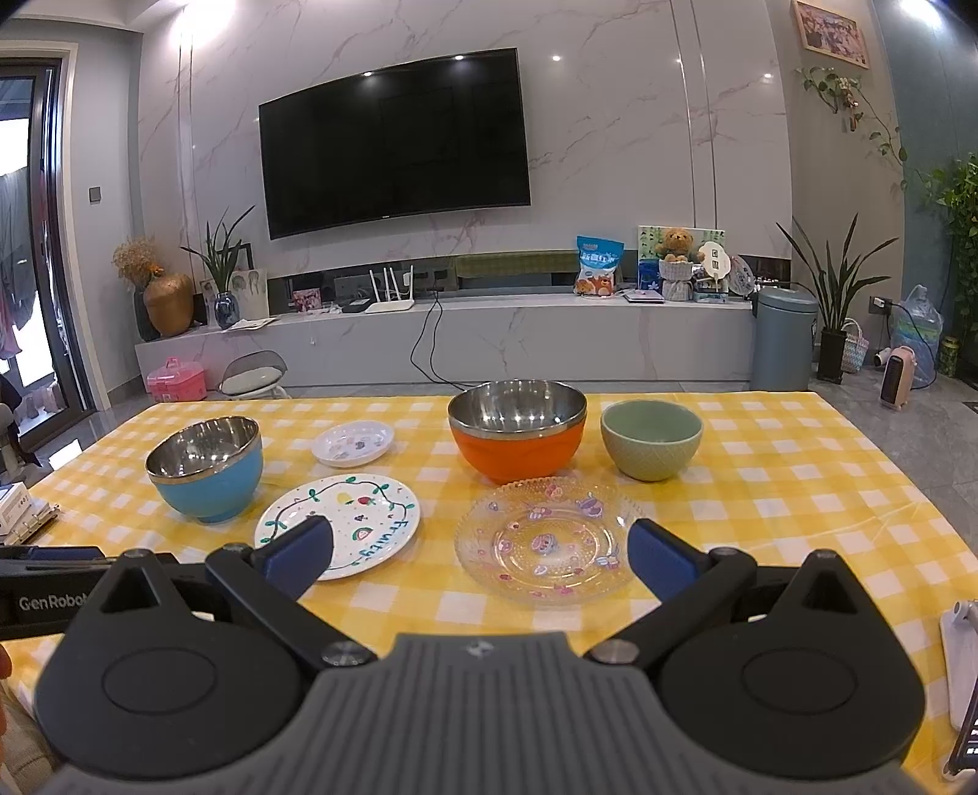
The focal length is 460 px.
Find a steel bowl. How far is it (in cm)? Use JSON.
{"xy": [507, 415], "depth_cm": 43.5}
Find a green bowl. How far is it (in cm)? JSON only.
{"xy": [650, 426], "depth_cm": 42.2}
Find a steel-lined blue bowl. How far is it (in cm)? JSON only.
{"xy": [219, 490], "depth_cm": 34.5}
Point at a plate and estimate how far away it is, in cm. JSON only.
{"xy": [544, 539], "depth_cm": 32.9}
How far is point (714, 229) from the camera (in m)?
1.583
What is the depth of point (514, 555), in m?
0.318
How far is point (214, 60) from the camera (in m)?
1.492
